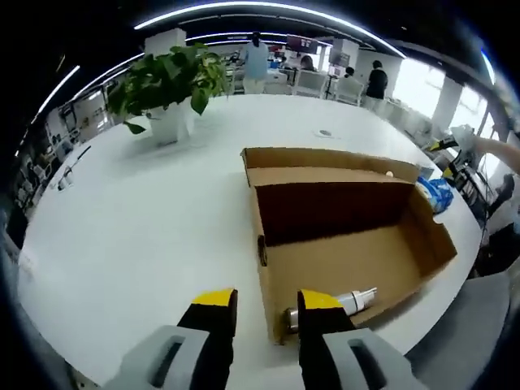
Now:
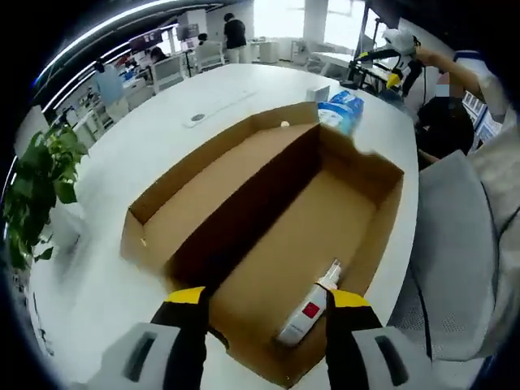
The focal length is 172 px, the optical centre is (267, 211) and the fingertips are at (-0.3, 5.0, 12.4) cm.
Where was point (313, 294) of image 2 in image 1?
[345, 298]
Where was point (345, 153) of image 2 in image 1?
[422, 212]
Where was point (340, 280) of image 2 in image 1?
[368, 304]
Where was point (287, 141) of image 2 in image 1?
[389, 180]
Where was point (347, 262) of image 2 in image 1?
[381, 296]
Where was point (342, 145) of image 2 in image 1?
[422, 204]
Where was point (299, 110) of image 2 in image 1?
[405, 169]
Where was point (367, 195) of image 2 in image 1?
[417, 260]
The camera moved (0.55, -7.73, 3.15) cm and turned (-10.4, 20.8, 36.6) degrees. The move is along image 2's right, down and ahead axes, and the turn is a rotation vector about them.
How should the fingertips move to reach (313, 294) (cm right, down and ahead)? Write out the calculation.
Match in image 1: (345, 298)
Lens distortion: too large to triangulate
Depth by eye: about 17.1 cm
Right of the camera: about 5.0 cm
Down from the camera: about 9.2 cm
From the fingertips = (right, down, depth) - fingertips = (5.0, 9.2, 17.1) - (-0.3, 5.0, 12.4) = (5.3, 4.2, 4.7) cm
Between the fingers? no
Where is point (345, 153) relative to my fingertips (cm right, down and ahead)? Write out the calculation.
Match in image 1: (422, 212)
Lens distortion: too large to triangulate
Depth by eye: about 23.9 cm
Right of the camera: about 12.2 cm
Down from the camera: about -9.2 cm
From the fingertips = (right, down, depth) - fingertips = (12.2, -9.2, 23.9) - (-0.3, 5.0, 12.4) = (12.5, -14.2, 11.5) cm
Between the fingers? no
